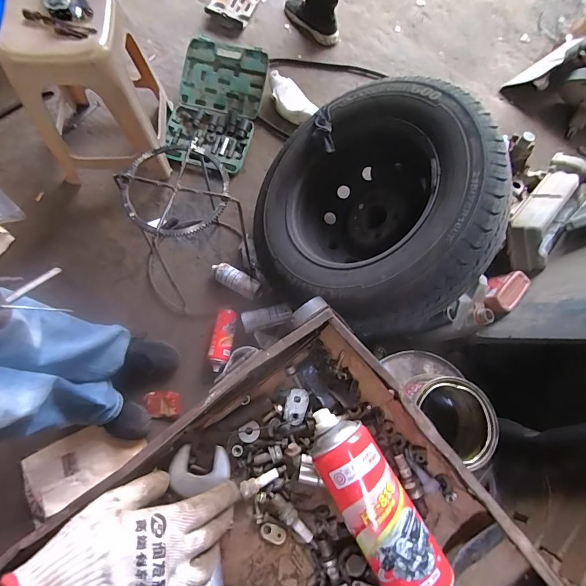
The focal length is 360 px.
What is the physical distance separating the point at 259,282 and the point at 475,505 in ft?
2.824

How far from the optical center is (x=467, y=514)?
388 mm

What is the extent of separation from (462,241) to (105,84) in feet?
3.247

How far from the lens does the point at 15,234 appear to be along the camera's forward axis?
47.26 inches

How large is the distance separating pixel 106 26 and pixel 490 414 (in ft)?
4.113

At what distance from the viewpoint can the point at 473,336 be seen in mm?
987

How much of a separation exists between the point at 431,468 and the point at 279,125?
1.312m

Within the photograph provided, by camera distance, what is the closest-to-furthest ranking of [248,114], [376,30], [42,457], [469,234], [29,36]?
[469,234], [29,36], [42,457], [248,114], [376,30]

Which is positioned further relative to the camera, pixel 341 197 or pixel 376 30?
pixel 376 30

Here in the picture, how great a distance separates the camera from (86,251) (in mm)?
1210

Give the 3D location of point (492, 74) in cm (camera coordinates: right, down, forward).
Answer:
(98.2, -107.3, 177.9)

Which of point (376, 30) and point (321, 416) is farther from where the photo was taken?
point (376, 30)

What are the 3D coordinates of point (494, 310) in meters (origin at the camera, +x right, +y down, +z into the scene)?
(0.544, 0.048, 0.971)

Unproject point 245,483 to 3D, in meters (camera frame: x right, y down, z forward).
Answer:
(-0.051, 0.208, 0.394)

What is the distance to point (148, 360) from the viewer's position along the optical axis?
1038 millimetres

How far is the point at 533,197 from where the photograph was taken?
1.040 m

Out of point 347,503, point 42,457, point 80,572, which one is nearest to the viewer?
point 80,572

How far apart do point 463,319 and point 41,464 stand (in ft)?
3.993

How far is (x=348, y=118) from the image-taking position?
3.456 feet

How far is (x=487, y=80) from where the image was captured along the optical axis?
1.695 m

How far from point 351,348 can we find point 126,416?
0.907 m

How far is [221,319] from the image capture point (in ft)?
3.551
